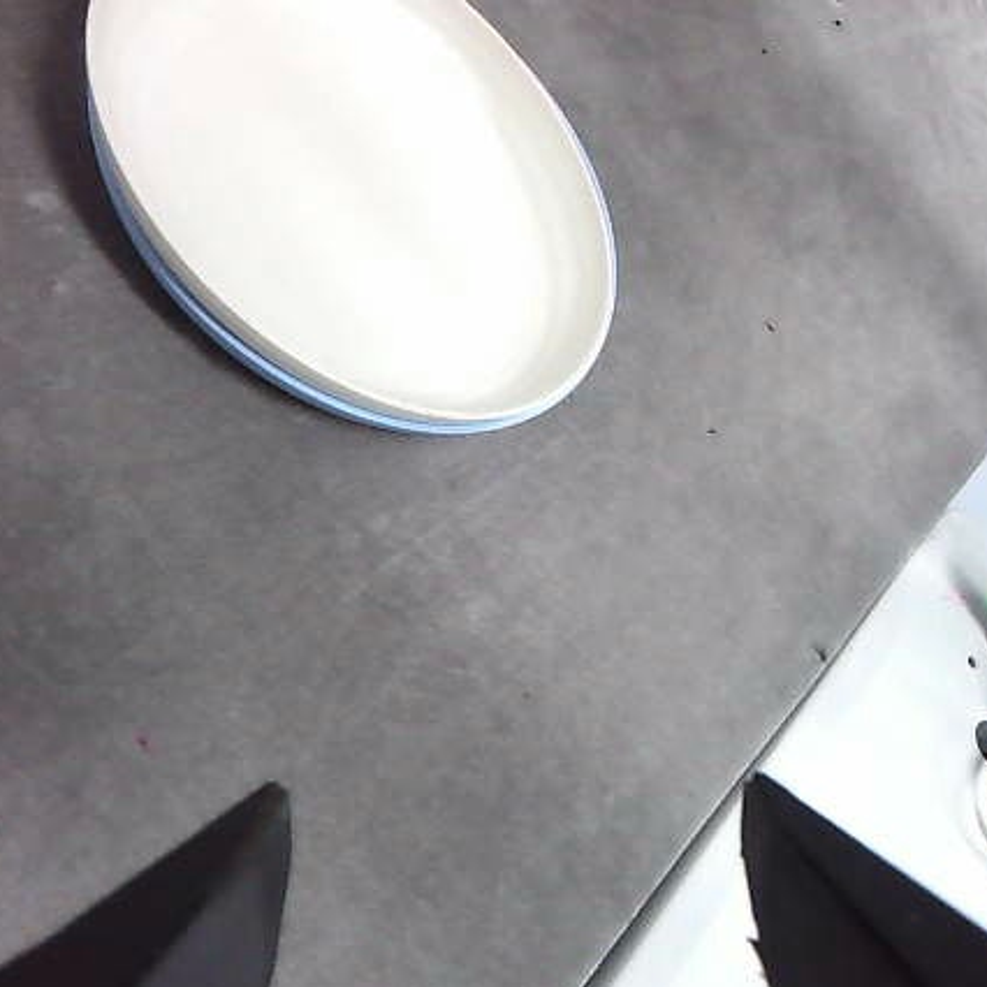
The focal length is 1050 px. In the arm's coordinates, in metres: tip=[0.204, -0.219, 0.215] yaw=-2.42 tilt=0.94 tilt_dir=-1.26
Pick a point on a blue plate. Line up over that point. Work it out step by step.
Blue plate: pixel (202, 318)
Where the gripper would land: (170, 973)
Error right in the picture ≈ -0.025 m, after correcting for the viewing angle (in raw pixels, the point is right of the landing spot)
Error up in the picture ≈ 0.185 m
Picture right, in the arm's axes = (cos(yaw), sin(yaw)) = (cos(-2.42), sin(-2.42)) = (-0.751, -0.661)
Picture up, in the arm's axes = (-sin(yaw), cos(yaw)) = (0.661, -0.751)
Move = error right × picture right + error up × picture up = -0.025 × (-0.751, -0.661) + 0.185 × (0.661, -0.751) = (0.141, -0.122) m
Goal = tip + move = (0.204, -0.219) + (0.141, -0.122) = (0.345, -0.341) m
Length of the move = √(0.141² + (-0.122)²) = 0.186 m
Already lined up (within 0.02 m)? 0.186 ≥ 0.02, so no
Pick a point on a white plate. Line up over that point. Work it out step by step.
White plate: pixel (353, 198)
Where the gripper would land: (170, 973)
Error right in the picture ≈ 0.022 m
Error up in the picture ≈ 0.267 m
Picture right, in the arm's axes = (cos(yaw), sin(yaw)) = (cos(-2.42), sin(-2.42)) = (-0.751, -0.661)
Picture up, in the arm's axes = (-sin(yaw), cos(yaw)) = (0.661, -0.751)
Move = error right × picture right + error up × picture up = 0.022 × (-0.751, -0.661) + 0.267 × (0.661, -0.751) = (0.160, -0.215) m
Goal = tip + move = (0.204, -0.219) + (0.160, -0.215) = (0.364, -0.434) m
Length of the move = √(0.160² + (-0.215)²) = 0.268 m
Already lined up (within 0.02 m)? 0.268 ≥ 0.02, so no
